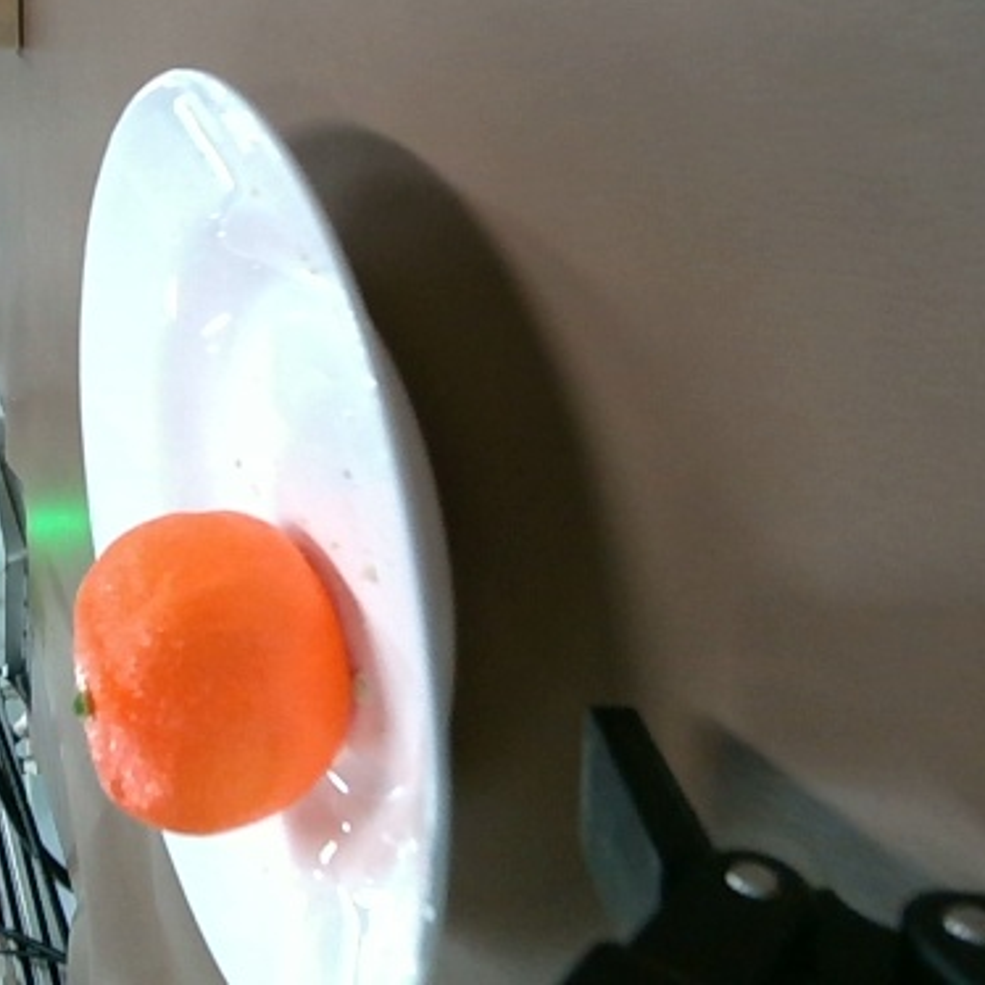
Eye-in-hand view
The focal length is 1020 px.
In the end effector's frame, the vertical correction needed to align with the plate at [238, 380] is 4 cm up.
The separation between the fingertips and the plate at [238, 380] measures 12 cm.
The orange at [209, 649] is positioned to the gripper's left.
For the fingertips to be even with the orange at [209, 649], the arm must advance 5 cm.
